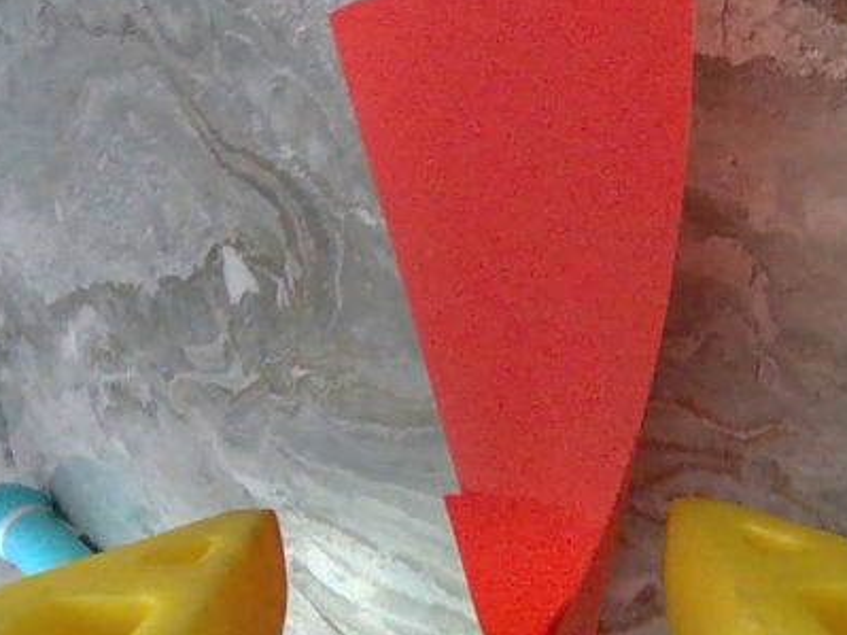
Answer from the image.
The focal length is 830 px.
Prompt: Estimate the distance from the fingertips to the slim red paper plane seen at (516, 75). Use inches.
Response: about 3.0 inches

